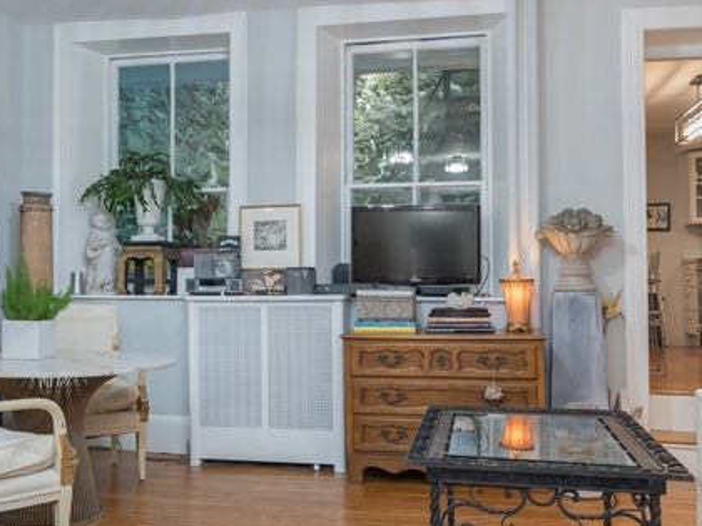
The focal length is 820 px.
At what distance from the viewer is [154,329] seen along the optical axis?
514 cm

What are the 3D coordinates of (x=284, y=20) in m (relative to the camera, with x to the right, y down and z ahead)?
(-0.42, -1.44, 5.24)

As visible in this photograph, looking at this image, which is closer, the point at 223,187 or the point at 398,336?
the point at 398,336

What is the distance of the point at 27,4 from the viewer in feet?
16.5

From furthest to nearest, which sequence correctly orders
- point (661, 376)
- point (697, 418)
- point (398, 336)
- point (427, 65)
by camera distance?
point (661, 376), point (427, 65), point (398, 336), point (697, 418)

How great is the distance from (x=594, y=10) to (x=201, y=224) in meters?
2.65

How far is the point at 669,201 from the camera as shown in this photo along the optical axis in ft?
37.2

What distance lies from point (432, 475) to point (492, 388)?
226cm

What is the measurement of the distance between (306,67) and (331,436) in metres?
2.22

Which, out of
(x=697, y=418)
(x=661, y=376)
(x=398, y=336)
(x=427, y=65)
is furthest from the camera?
(x=661, y=376)

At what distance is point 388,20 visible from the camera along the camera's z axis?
5150mm

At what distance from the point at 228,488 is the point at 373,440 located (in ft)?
2.82

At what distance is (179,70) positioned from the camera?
5.58 m

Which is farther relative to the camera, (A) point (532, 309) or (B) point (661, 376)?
(B) point (661, 376)

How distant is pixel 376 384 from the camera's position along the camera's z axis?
4527 millimetres

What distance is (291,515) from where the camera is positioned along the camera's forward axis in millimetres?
3674

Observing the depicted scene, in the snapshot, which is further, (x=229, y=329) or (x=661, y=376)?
(x=661, y=376)

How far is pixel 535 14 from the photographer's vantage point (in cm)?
504

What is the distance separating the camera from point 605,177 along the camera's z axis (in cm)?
495

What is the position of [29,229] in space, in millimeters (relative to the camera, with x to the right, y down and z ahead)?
(-2004, -197, 5015)

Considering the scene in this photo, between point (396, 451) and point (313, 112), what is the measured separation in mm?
2101

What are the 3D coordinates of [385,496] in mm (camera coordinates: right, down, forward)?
(172, 1203, 4081)

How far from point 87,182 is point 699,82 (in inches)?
234
